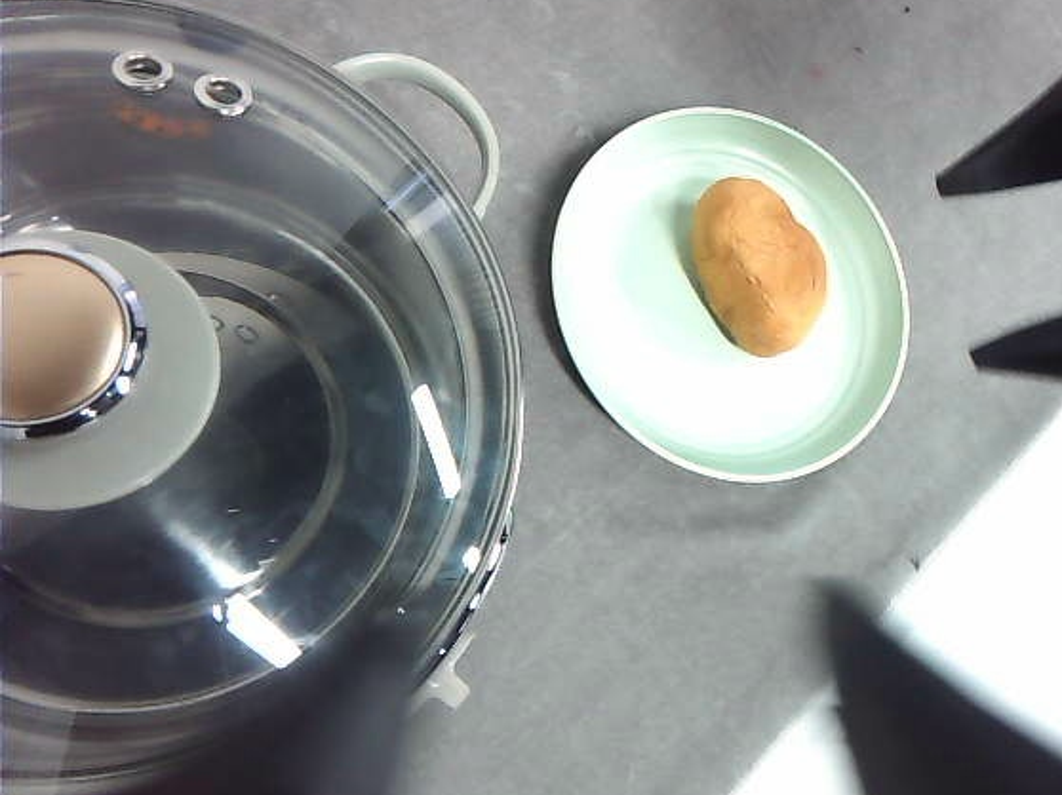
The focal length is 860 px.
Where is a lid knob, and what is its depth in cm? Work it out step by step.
Position in the image: (73, 331)
Edges: (73, 252), (73, 428)
Span in the image = 428 - 252 = 176 px
Real span ~ 4.1 cm
Depth = focal length * real span / span in the image = 860 * 4.1 / 176 = 20.0 cm
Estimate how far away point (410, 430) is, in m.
0.360
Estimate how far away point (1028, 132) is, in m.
0.271
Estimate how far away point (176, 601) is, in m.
0.330
